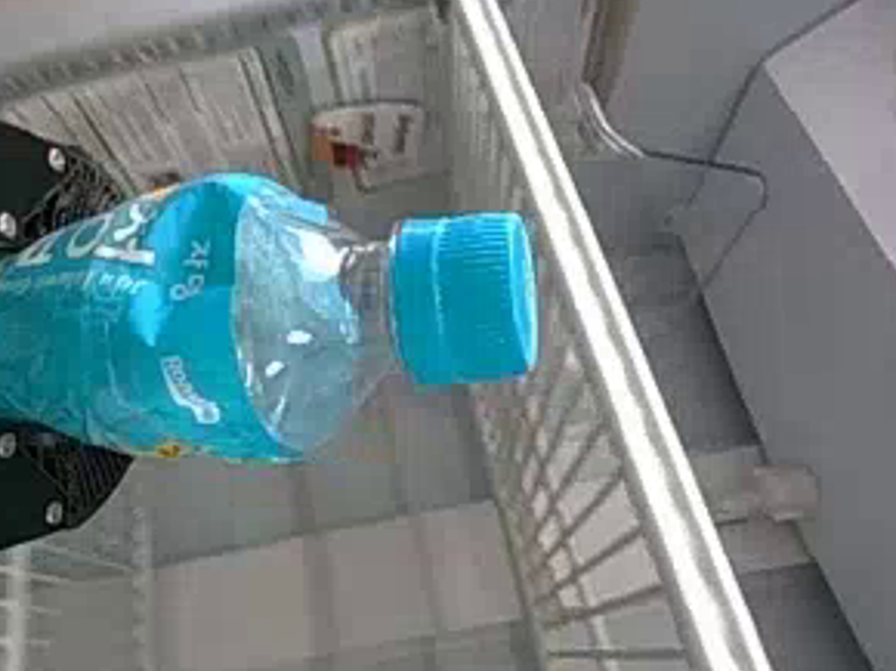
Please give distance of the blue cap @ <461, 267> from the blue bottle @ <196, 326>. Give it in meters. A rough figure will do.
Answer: I'd say 0.05 m.
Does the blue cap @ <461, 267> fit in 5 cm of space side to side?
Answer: Yes.
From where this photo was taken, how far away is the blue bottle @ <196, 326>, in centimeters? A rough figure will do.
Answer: The camera is 11 cm from the blue bottle @ <196, 326>.
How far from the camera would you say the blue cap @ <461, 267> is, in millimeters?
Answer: 114 mm or so.
